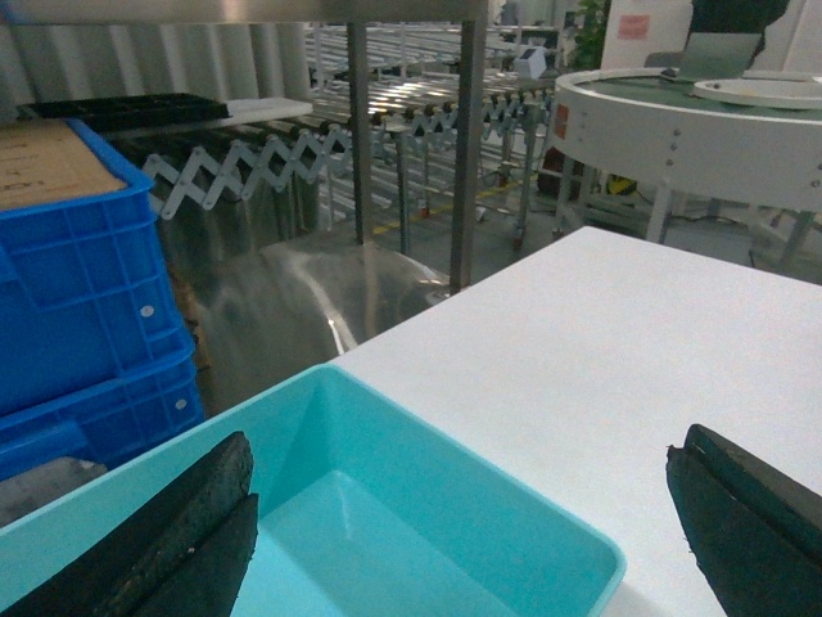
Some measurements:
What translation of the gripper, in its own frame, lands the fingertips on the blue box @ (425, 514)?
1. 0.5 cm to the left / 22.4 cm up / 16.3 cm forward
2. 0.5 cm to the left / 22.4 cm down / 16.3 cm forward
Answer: 2
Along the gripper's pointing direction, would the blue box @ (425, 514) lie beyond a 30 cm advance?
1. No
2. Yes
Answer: 1
